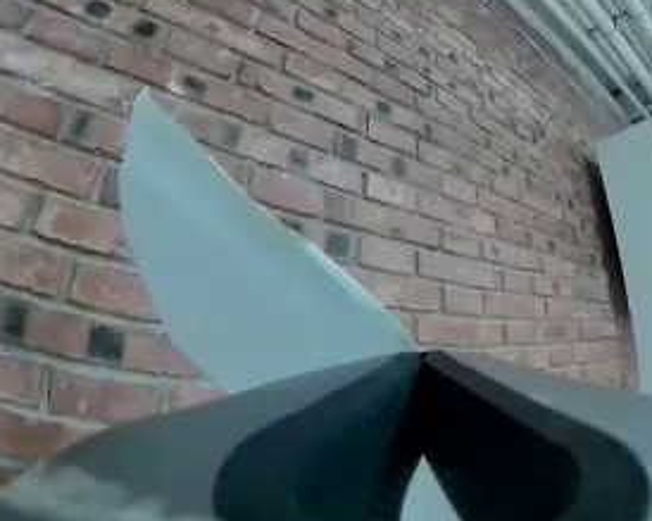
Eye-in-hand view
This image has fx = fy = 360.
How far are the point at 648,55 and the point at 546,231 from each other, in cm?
148.8 cm

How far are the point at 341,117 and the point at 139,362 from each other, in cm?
46.9 cm

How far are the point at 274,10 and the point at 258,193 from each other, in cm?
35.5 cm

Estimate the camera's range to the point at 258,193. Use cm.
50.2 cm

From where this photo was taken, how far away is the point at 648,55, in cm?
118.6 cm

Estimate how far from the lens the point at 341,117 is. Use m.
0.591 m

